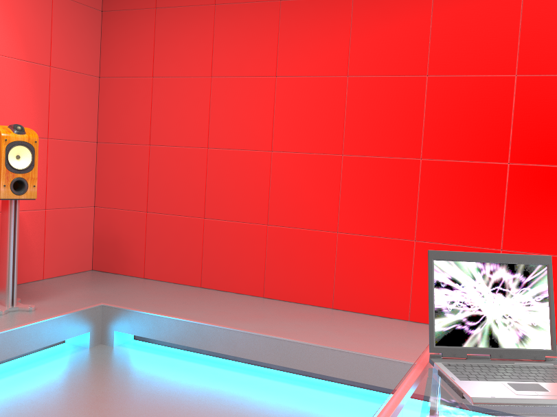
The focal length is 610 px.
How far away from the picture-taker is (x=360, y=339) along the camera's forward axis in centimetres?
329

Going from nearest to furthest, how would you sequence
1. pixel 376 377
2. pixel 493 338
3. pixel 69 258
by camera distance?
pixel 493 338
pixel 376 377
pixel 69 258

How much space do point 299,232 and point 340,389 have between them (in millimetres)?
1147

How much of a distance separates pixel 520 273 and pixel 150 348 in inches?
104

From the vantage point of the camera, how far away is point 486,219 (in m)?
3.54

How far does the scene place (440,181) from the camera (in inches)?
143

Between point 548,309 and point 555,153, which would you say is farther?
point 555,153

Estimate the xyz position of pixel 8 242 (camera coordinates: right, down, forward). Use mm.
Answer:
(-1517, 191, 3428)

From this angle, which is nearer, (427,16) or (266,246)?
(427,16)

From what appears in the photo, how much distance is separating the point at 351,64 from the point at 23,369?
8.54ft

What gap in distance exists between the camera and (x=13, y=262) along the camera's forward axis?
11.4 feet

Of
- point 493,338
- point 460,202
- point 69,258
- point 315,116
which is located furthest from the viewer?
point 69,258

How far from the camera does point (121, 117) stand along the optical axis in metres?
4.60

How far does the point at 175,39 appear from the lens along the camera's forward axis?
14.3 ft

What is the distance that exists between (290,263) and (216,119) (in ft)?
3.71

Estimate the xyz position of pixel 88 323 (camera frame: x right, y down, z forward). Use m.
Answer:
(-1.13, 0.69, 3.64)

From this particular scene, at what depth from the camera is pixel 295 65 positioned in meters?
3.99

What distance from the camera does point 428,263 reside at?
5.18ft

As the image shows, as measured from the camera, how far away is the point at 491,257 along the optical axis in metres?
1.60

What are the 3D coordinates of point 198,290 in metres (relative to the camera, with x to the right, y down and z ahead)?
(-0.56, 0.58, 4.28)

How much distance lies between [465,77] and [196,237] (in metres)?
2.11

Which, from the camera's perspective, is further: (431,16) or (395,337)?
(431,16)

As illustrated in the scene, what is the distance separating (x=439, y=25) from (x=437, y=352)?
2.58 metres
